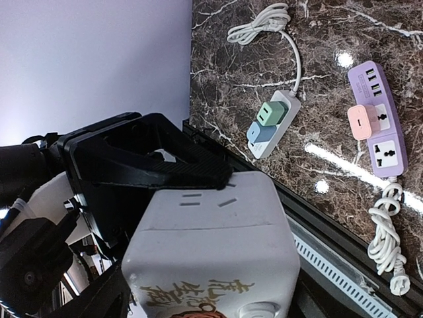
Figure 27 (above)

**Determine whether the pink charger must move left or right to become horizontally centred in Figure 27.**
left

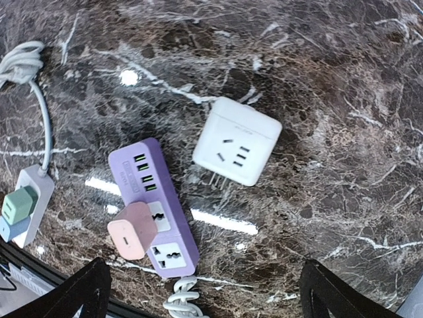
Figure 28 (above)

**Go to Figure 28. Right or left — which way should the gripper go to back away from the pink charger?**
right

